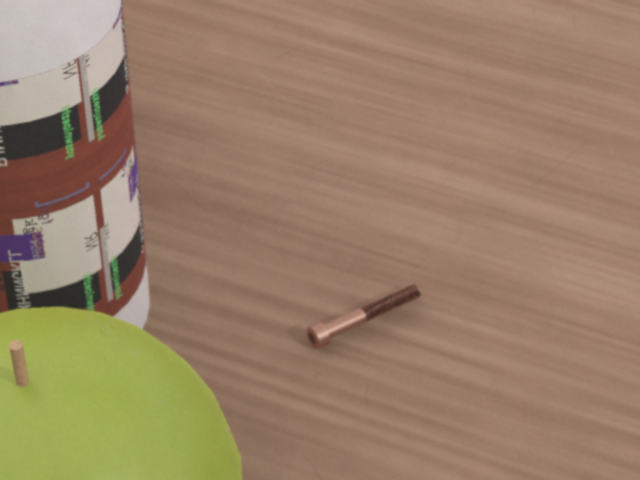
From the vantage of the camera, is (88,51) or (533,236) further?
(533,236)

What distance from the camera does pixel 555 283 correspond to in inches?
16.75

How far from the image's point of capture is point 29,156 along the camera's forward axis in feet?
1.142

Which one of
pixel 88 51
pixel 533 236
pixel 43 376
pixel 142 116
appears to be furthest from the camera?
pixel 142 116

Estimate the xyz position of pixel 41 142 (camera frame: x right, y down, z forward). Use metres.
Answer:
(-0.060, -0.021, 0.347)

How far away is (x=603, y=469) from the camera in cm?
38.1

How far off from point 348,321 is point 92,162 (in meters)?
0.085

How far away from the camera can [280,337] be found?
0.411 m

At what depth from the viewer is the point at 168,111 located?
18.75 inches

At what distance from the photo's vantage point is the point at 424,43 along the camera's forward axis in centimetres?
50.1

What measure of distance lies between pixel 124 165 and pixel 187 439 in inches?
3.50

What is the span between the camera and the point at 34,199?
1.170 feet

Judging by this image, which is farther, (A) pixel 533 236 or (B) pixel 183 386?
(A) pixel 533 236

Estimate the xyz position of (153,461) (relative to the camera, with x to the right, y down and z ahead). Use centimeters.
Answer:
(-3.1, 4.1, 29.8)

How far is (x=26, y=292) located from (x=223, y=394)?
0.056 m

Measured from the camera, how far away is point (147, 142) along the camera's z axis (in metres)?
0.466

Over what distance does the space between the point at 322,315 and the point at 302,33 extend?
4.80 inches

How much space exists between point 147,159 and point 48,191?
10.5 centimetres

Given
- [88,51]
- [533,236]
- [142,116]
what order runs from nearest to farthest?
1. [88,51]
2. [533,236]
3. [142,116]

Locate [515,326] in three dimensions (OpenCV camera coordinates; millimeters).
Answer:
(50, 22, 414)

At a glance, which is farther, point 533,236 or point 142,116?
point 142,116

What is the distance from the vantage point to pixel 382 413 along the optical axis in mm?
393

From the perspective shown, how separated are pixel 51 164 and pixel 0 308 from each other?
0.149 ft
